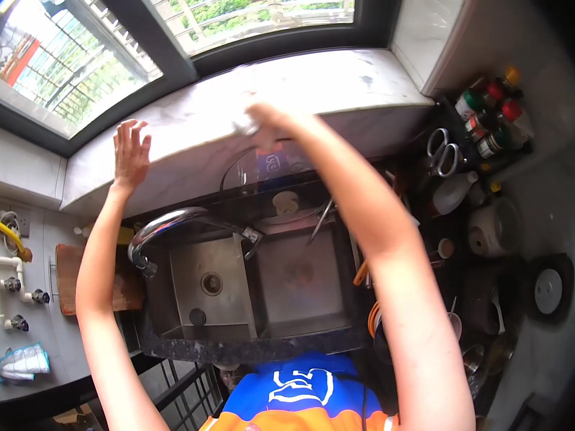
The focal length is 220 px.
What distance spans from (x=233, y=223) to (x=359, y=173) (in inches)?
18.87

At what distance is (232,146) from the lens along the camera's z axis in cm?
43.7

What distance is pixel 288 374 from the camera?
343 millimetres

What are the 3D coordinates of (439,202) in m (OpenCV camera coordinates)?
(0.405, -0.037, 0.487)

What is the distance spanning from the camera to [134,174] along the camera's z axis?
33.3cm

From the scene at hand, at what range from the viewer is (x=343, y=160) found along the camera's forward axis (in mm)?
263

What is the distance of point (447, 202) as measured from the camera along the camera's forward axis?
457 millimetres

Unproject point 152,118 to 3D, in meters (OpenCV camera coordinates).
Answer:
(-0.299, -0.223, 0.395)

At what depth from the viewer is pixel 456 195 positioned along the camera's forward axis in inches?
17.26

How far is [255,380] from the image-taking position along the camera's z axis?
0.332 meters

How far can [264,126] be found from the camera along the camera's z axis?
1.137 ft

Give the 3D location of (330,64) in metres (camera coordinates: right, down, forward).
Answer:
(0.094, -0.309, 0.372)

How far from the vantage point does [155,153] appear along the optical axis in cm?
37.3
